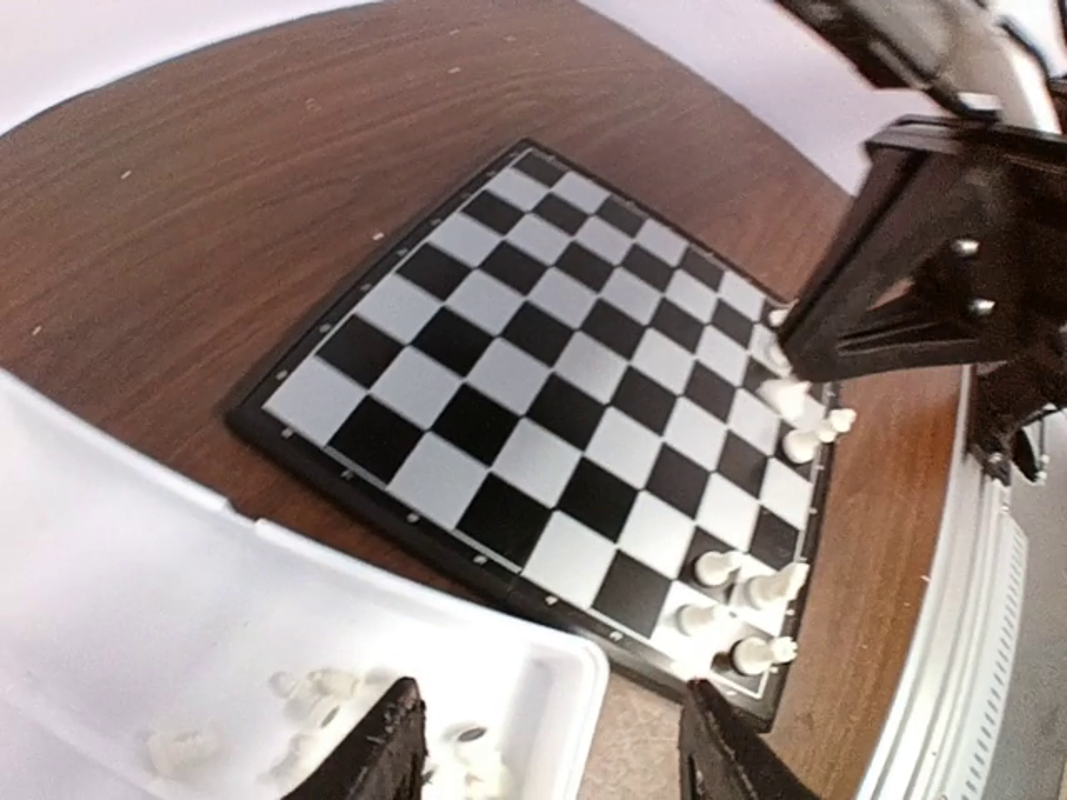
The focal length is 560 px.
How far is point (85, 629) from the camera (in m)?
0.16
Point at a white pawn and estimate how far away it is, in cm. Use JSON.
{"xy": [754, 654], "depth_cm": 22.6}
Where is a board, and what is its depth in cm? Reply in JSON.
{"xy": [520, 392], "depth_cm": 26.2}
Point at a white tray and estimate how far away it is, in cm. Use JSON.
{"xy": [154, 607], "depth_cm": 17.4}
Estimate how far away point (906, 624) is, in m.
0.29
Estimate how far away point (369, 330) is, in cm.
25.1
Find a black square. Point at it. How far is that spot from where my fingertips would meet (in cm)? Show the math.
Where the fingertips would meet: pixel (554, 706), depth ≈ 9.3 cm
Black square: pixel (375, 437), depth ≈ 22.8 cm
Forward = object depth − fingertip depth = 22.8 − 9.3 = 13.5 cm
Right of the fingertips ≈ -7.3 cm
Down from the fingertips ≈ -4.4 cm
Straight-line distance = √(forward² + right² + down²) = √(13.5² + (-7.3)² + (-4.4)²) = 16.0 cm
